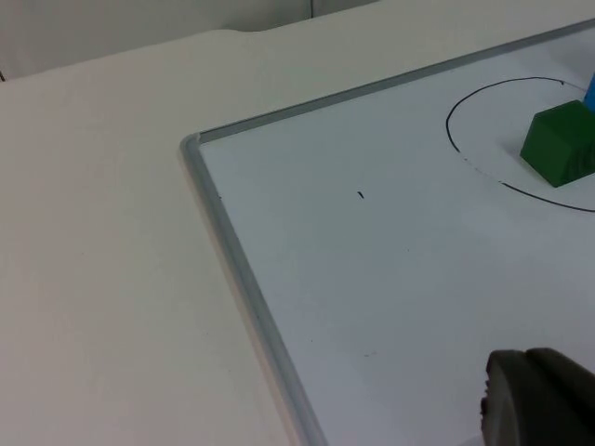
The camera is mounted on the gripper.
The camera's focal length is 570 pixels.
Looking through the camera, the spot at (x=202, y=66) is about 68 centimeters away.
The depth of the spot at (x=52, y=155) is 58 centimeters.
Measured in 3D, the distance from the spot at (x=437, y=177) to the green cube @ (x=561, y=145) is 11 centimeters.
Seen from the camera, the green cube @ (x=561, y=145) lies at a depth of 49 centimeters.
The depth of the spot at (x=413, y=64) is 66 centimeters.
Measured in 3D, the distance from the spot at (x=140, y=395) to the spot at (x=211, y=396) is 5 centimeters.
